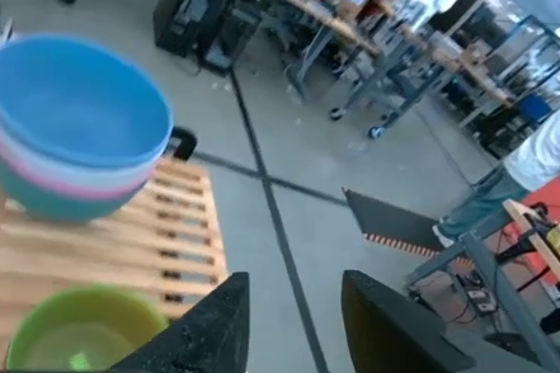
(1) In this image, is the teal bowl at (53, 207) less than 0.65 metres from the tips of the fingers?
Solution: yes
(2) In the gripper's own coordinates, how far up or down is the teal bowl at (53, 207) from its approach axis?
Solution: down 0.058 metres
